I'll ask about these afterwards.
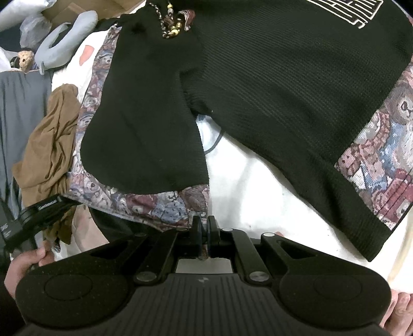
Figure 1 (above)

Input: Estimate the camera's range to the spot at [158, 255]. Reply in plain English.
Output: I'd say 7.1cm.
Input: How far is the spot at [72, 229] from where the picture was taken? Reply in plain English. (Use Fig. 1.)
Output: That's 37.4cm.
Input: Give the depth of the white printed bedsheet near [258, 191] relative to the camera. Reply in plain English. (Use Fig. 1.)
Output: Roughly 15.5cm from the viewpoint.
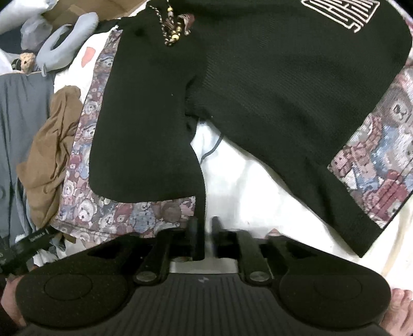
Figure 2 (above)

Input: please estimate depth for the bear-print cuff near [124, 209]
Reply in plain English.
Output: The depth is 21.0cm.
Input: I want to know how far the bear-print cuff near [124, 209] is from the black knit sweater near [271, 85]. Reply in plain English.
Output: Around 20.5cm, point to point.
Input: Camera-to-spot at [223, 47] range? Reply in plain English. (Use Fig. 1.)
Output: The depth is 18.0cm.
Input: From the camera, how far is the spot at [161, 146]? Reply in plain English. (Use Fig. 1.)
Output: About 19.7cm from the camera.
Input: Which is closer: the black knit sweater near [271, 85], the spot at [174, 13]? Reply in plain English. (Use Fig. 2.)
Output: Pretty sure it's the black knit sweater near [271, 85].
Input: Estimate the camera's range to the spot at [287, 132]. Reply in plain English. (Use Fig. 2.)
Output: About 14.7cm.
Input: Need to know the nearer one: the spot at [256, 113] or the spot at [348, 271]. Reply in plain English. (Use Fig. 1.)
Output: The spot at [348, 271], it seems.
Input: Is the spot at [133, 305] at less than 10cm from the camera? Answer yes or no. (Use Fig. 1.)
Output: yes
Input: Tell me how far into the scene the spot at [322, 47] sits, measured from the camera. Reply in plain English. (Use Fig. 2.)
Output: Maybe 12.9cm.
